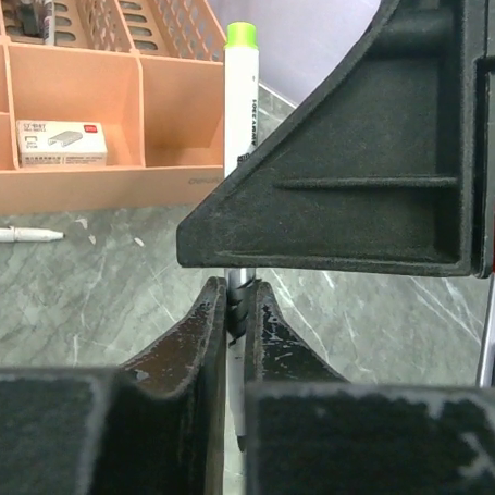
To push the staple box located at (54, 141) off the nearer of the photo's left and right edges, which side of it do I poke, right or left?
right
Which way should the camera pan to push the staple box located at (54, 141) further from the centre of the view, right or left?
right
